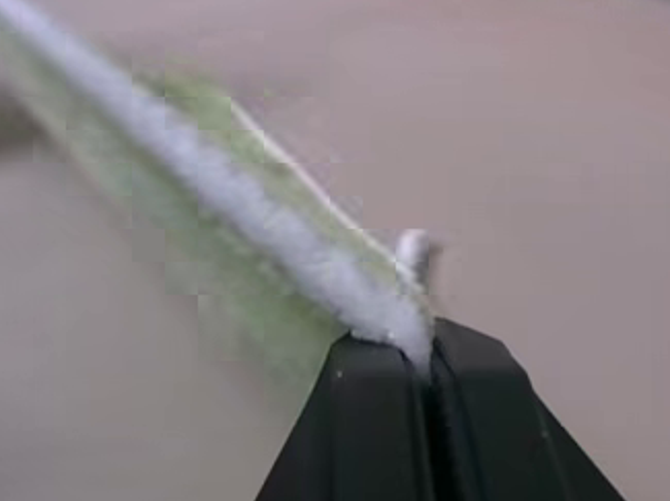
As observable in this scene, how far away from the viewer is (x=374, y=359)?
0.264 ft

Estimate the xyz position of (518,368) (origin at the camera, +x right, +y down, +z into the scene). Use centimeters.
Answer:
(1.8, 1.1, 7.8)

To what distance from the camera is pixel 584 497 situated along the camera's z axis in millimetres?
65

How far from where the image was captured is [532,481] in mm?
66

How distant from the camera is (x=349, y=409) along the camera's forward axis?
0.07 m

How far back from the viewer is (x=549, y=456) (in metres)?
0.07

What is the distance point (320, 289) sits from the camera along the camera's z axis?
0.09 m

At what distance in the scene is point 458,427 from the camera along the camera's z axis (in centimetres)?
7.1

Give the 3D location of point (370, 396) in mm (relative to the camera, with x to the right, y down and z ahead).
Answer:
(3, 13, 74)

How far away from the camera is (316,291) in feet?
0.31

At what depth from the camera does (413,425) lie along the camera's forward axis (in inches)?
2.80

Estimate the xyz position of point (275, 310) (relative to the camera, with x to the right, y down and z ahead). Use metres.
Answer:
(-0.007, 0.007, 0.098)
